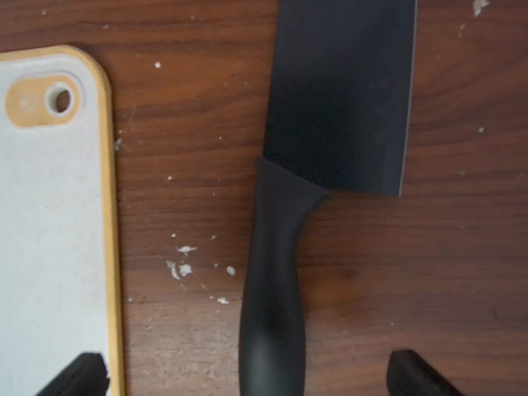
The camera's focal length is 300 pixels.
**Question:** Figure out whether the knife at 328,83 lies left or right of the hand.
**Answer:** right

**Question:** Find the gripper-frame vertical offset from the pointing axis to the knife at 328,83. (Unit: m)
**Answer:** up 0.066

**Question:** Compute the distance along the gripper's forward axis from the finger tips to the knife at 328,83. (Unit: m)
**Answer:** 0.093

